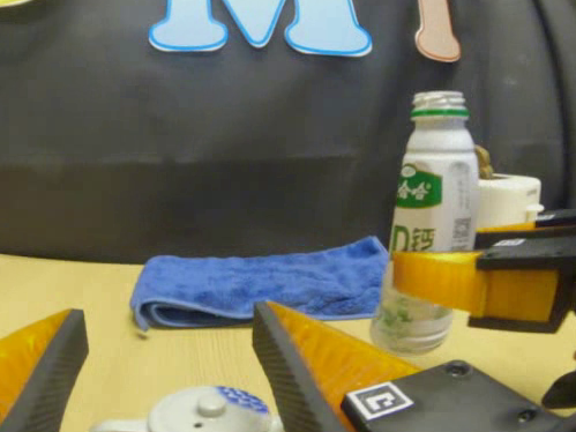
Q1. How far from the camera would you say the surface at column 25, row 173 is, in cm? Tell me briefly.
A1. Looking through the camera, the surface at column 25, row 173 is about 46.8 cm away.

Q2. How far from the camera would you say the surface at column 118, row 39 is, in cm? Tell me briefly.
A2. Looking through the camera, the surface at column 118, row 39 is about 46.9 cm away.

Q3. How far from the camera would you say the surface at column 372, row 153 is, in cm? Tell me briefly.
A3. Looking through the camera, the surface at column 372, row 153 is about 63.3 cm away.

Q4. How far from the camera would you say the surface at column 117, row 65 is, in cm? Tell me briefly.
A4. Looking through the camera, the surface at column 117, row 65 is about 47.8 cm away.

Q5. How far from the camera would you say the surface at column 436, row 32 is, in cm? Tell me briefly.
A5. Looking through the camera, the surface at column 436, row 32 is about 59.6 cm away.

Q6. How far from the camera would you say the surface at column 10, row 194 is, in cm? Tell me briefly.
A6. Looking through the camera, the surface at column 10, row 194 is about 47.2 cm away.

